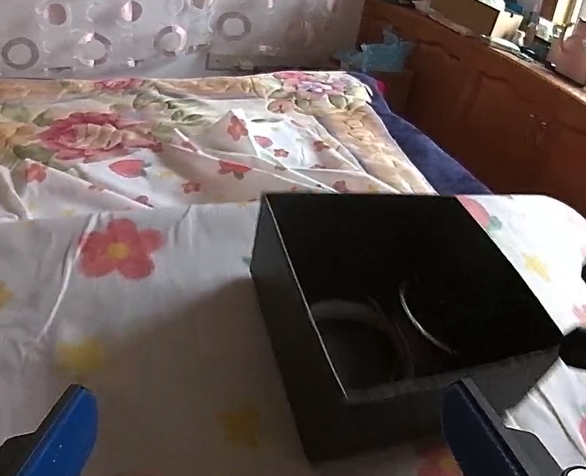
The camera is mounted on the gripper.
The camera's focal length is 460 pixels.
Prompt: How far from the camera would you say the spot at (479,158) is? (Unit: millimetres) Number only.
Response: 1601

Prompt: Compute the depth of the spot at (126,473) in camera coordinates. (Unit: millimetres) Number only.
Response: 163

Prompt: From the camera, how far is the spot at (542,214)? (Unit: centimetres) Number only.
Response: 41.6

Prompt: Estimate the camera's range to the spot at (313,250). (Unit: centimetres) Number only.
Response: 26.1

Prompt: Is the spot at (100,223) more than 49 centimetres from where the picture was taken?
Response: No.

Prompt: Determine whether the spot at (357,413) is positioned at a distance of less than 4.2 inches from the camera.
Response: No.

